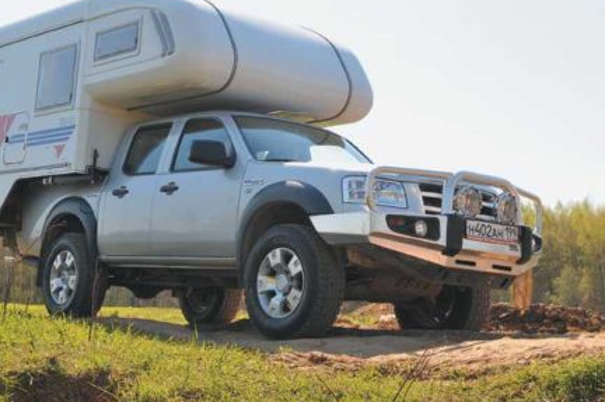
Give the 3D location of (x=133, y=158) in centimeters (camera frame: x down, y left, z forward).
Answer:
(-46, 185, 977)

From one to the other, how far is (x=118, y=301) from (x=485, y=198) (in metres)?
32.8

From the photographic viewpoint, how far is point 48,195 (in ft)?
35.1

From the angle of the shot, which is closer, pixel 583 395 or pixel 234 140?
pixel 583 395

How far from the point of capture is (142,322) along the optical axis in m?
8.94

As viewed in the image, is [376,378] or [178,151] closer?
[376,378]

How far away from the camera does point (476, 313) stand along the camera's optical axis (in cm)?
890

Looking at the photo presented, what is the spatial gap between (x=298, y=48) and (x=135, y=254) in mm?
2852

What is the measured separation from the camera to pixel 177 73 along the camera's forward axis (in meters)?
8.92

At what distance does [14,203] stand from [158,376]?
6.83 metres

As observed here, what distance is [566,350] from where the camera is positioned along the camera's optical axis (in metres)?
5.51

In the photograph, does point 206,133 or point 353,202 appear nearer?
point 353,202

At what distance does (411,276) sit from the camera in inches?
301

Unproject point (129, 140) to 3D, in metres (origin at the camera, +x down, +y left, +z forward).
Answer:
(-0.67, 1.92, 9.89)

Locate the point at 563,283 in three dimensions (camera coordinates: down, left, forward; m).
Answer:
(4.50, -14.24, 49.09)

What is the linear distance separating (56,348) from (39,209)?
5.63 metres

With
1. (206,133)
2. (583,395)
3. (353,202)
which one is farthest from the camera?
(206,133)

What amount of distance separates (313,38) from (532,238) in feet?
11.5

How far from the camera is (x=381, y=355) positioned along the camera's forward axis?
21.3 feet

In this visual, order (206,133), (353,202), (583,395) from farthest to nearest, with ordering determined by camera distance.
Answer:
(206,133)
(353,202)
(583,395)

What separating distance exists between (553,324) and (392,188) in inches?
176

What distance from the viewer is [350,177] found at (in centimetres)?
745

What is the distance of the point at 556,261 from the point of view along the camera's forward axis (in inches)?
2048
